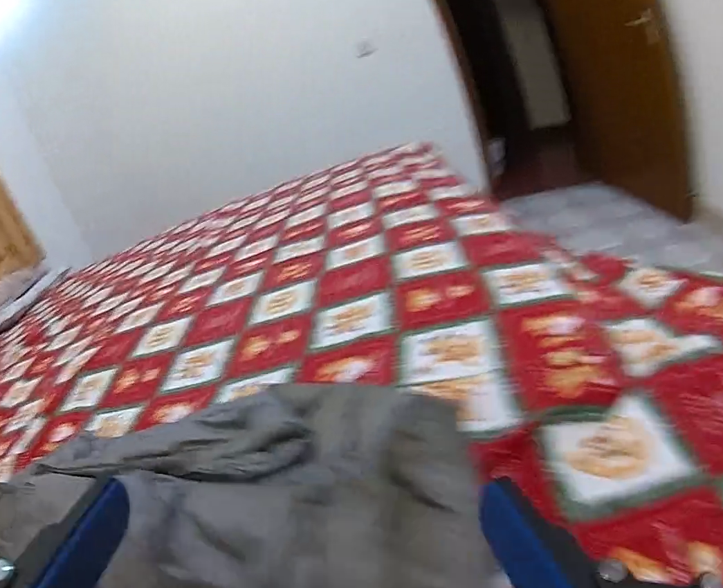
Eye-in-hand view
| the surface at x=445, y=46 vs the surface at x=409, y=330 closest | the surface at x=409, y=330 |
| the surface at x=268, y=321 vs the surface at x=6, y=355 closest | the surface at x=268, y=321 |
| the surface at x=315, y=146 vs the surface at x=515, y=31 closest | the surface at x=315, y=146 |
| the surface at x=81, y=171 z distance from camera | 2.2 metres |
| dist the surface at x=409, y=330 to the surface at x=515, y=31 | 4.1 metres |
